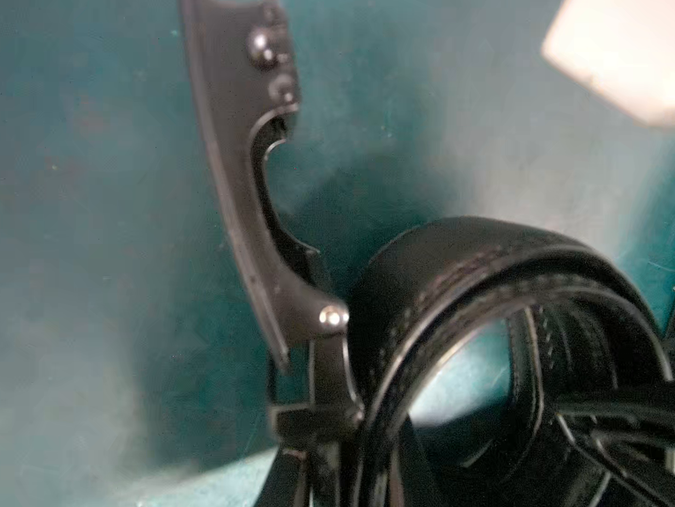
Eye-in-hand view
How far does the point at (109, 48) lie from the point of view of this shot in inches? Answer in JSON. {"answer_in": 2.8}
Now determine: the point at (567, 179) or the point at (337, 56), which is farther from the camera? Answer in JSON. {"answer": "point at (567, 179)"}
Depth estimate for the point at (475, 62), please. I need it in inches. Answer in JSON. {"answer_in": 3.8}
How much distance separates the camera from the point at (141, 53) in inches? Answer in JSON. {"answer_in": 2.8}
